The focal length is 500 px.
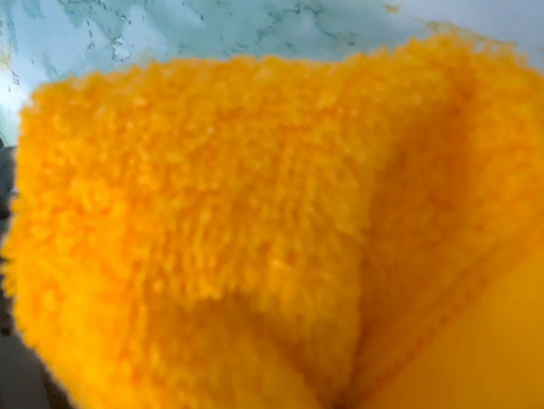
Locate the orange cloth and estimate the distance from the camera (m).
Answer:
(229,220), 0.057 m

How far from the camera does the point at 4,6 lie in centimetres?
24.8

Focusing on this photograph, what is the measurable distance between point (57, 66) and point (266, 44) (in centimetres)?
13.4

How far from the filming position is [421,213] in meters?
0.063

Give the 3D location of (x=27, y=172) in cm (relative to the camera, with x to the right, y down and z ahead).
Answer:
(-3.0, -0.4, 5.9)

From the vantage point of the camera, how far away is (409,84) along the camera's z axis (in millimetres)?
63

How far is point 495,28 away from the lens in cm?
10.0

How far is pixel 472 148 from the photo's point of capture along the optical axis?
65mm

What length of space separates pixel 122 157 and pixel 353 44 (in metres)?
0.081

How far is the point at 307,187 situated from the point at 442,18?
6.7 cm

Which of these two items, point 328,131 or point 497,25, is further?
point 497,25

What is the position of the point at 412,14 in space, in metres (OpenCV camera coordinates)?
(0.031, -0.040, 0.110)

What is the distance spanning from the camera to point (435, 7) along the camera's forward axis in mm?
106

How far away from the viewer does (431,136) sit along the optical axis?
0.064 metres

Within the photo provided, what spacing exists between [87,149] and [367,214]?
0.034m

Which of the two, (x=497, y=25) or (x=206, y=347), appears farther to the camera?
(x=497, y=25)

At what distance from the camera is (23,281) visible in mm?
59
